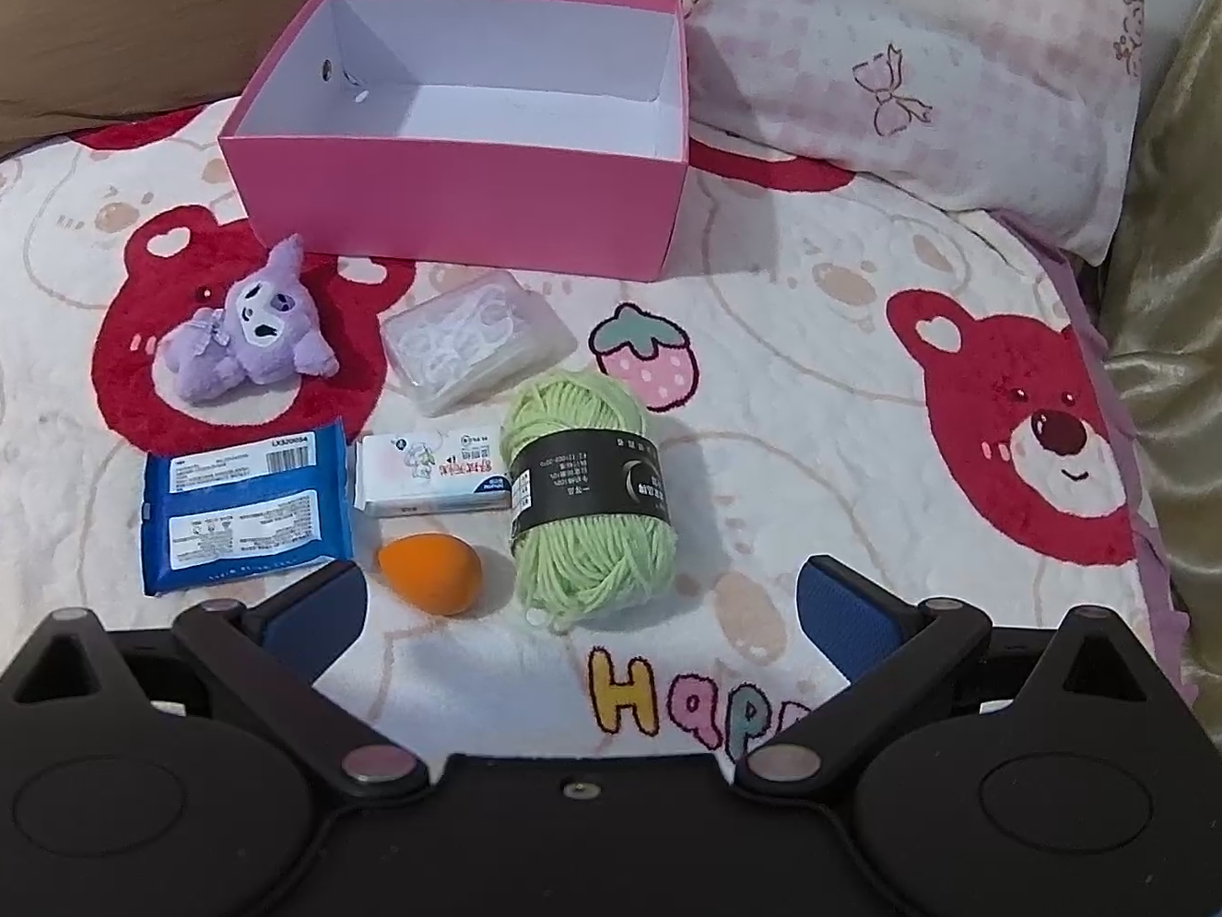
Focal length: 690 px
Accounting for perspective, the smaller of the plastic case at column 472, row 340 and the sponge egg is the sponge egg.
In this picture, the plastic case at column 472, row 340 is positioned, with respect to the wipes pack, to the right.
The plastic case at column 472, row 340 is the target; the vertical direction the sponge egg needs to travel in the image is up.
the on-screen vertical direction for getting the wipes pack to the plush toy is up
